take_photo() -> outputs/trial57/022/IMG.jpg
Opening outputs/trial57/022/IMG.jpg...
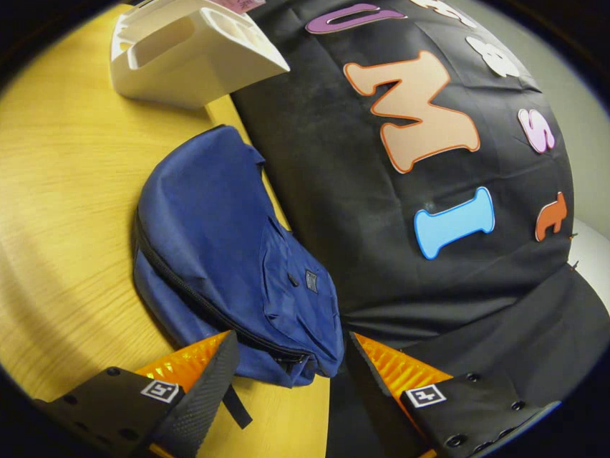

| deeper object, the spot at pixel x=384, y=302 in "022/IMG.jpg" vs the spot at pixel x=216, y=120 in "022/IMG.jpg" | spot at pixel x=384, y=302 in "022/IMG.jpg" |
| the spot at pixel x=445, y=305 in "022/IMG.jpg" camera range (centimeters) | 69.9 |
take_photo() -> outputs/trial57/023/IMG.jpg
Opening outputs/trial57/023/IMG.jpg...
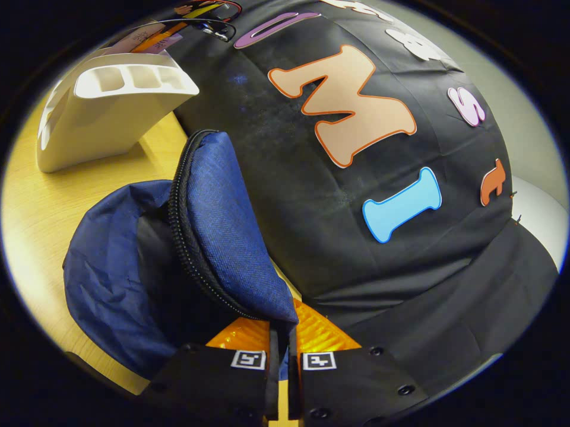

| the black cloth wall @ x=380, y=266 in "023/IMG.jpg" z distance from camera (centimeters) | 60.5 |
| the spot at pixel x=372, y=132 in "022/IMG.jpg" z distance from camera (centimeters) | 56.1 |
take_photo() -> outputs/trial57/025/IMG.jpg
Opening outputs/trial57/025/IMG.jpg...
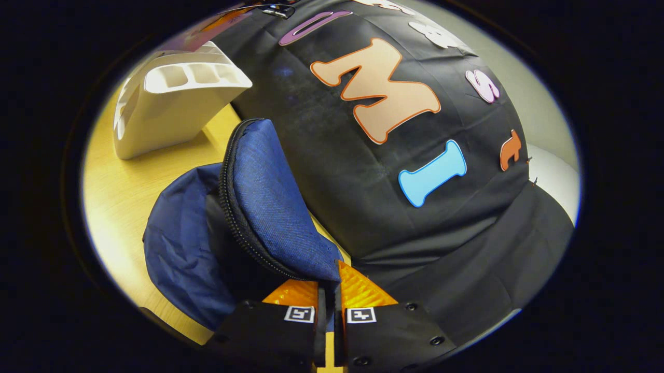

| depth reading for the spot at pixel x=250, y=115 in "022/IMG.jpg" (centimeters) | 61.4 |
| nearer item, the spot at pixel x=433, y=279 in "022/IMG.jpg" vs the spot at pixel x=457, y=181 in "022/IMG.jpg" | spot at pixel x=457, y=181 in "022/IMG.jpg" |
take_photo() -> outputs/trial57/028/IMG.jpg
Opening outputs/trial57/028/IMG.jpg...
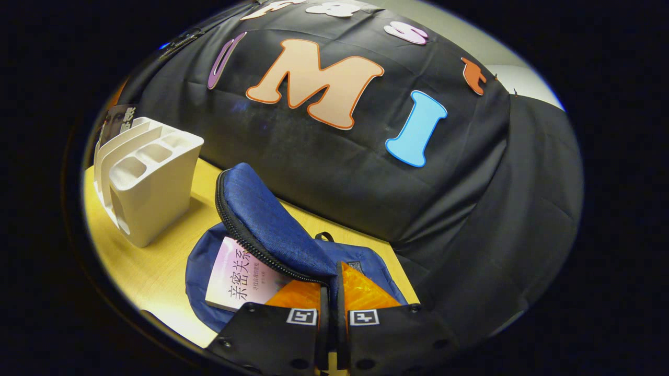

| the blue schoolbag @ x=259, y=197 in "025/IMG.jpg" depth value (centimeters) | 9.7 |
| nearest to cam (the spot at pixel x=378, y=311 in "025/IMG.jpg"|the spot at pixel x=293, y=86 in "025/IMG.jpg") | spot at pixel x=378, y=311 in "025/IMG.jpg" |
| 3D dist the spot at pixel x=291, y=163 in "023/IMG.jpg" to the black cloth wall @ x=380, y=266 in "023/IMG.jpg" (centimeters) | 50.4 |
